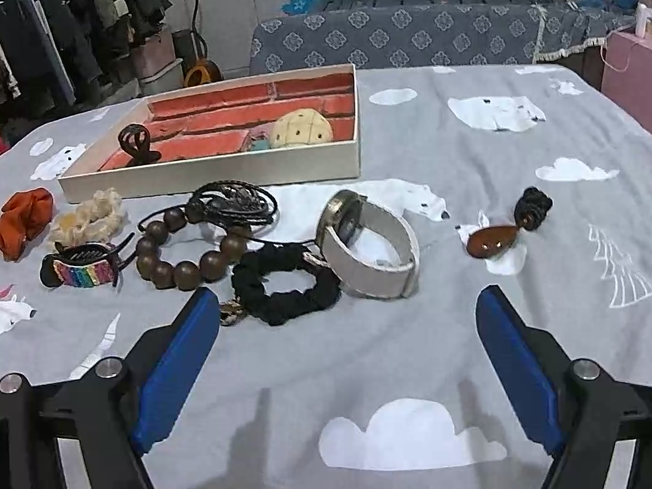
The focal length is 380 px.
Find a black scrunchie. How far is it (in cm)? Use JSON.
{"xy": [277, 307], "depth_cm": 20.5}
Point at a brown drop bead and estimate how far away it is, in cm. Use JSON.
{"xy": [486, 243], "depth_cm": 23.0}
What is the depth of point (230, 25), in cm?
328.9
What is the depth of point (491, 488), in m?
0.112
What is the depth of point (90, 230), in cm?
26.9
